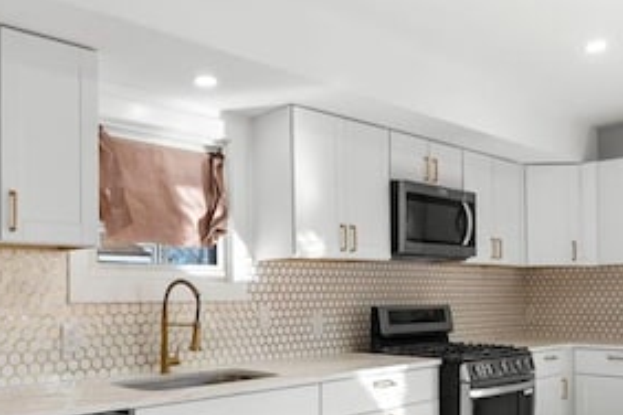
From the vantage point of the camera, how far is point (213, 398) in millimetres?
2647

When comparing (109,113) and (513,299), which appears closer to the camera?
(109,113)

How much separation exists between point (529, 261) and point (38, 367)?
12.0 ft

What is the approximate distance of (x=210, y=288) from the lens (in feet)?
11.6

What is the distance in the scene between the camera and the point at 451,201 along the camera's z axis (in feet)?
14.7

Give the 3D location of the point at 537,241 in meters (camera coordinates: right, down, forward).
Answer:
(1.66, 0.27, 5.25)

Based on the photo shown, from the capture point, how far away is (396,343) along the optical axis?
4.33 metres

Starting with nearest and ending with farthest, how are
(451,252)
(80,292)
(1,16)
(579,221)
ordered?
(1,16), (80,292), (451,252), (579,221)

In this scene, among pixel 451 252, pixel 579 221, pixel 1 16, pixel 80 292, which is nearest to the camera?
pixel 1 16

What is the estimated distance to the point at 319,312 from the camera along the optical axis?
13.4 ft

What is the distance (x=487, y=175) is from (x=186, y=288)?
8.00ft

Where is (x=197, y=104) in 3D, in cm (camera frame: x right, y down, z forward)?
(-56, -49, 354)

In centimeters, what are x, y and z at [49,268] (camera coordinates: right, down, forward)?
(-111, 26, 292)

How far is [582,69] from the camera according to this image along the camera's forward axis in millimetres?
4263

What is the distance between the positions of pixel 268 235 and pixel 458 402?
1374 mm

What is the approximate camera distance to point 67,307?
296cm

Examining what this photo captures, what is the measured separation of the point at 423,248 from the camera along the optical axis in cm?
418

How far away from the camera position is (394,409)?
3530 mm

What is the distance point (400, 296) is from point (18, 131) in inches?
111

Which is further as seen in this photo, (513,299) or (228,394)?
(513,299)

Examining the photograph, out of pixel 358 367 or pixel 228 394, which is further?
pixel 358 367

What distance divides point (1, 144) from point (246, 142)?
1.54m

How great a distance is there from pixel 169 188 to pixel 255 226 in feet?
1.78
